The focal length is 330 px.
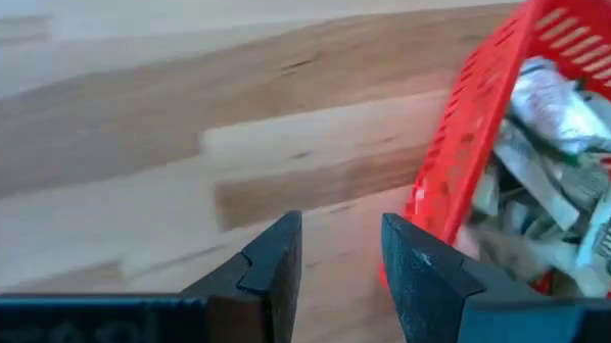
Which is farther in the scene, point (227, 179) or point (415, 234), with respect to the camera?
point (227, 179)

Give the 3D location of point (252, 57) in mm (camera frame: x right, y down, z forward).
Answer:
(-24, -51, 150)

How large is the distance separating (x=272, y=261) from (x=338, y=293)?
8.9 cm

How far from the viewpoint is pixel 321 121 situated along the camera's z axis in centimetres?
15.5

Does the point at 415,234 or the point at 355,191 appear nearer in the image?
the point at 415,234

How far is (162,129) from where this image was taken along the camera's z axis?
5.44 inches

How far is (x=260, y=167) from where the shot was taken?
5.76 inches

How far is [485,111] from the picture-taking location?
11.4 cm

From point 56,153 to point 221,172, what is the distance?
2.40 inches

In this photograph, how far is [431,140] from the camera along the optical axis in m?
0.167

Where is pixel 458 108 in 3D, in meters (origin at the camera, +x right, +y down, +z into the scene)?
(0.067, -0.028, 0.143)

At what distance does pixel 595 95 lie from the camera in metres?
0.141

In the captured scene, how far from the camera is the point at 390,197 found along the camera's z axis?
160mm

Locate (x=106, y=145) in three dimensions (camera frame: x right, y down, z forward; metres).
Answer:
(-0.078, -0.010, 0.132)

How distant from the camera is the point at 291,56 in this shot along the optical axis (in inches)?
6.07

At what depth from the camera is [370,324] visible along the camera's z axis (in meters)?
0.152

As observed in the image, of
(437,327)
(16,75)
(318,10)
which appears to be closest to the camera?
(437,327)

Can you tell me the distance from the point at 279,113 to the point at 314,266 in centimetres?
7.1

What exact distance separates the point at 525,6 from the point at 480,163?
0.230ft

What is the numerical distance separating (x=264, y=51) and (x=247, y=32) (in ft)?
0.036

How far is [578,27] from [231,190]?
0.535ft

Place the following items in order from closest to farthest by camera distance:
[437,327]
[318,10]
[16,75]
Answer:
[437,327] < [16,75] < [318,10]

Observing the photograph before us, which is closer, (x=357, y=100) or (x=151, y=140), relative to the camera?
(x=151, y=140)
